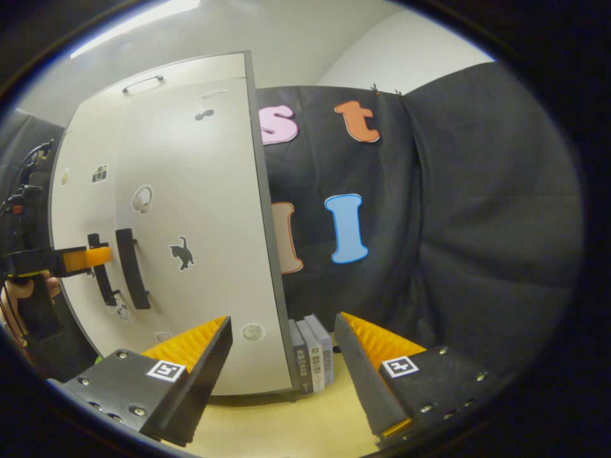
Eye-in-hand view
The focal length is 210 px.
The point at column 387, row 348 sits 90 mm from the camera.
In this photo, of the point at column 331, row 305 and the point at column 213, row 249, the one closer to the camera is the point at column 213, row 249.
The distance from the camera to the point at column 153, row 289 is 258 mm.
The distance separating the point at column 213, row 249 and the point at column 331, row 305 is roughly 686 mm.
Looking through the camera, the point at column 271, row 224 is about 322 mm away.
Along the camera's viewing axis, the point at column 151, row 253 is 258 mm out.
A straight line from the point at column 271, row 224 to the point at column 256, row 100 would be 276 mm long.
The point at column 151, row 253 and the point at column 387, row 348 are 341 mm apart.
